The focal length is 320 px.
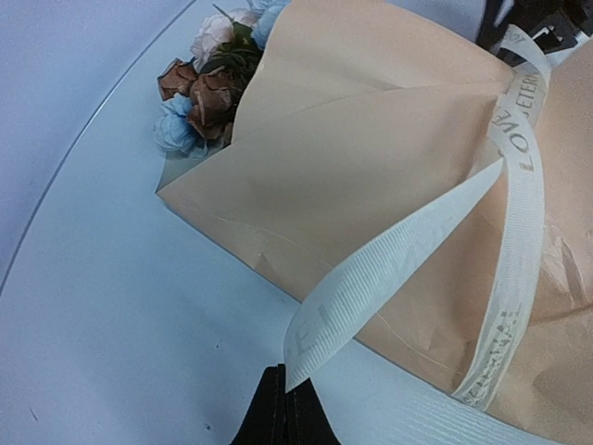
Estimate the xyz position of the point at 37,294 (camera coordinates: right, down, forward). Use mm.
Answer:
(-304, 94, 290)

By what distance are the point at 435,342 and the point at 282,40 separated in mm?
191

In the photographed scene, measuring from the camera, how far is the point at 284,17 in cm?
16.6

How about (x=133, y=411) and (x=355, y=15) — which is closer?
(x=355, y=15)

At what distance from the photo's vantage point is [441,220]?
96 mm

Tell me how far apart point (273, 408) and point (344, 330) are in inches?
1.14

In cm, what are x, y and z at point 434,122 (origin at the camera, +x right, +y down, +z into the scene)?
(7.1, -4.6, 13.8)

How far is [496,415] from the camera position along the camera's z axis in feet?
0.441

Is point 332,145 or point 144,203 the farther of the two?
point 144,203

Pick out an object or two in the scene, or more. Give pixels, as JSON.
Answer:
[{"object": "ribbon strand", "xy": [398, 269]}]

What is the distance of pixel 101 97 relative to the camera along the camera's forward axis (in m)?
0.399

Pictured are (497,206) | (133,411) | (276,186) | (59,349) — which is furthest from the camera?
(59,349)

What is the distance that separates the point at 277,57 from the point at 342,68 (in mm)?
41

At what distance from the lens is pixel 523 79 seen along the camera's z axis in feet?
0.417

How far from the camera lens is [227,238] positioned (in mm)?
218

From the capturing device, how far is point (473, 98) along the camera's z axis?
0.131 metres

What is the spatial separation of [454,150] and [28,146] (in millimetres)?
494

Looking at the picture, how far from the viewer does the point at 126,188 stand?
0.952 ft
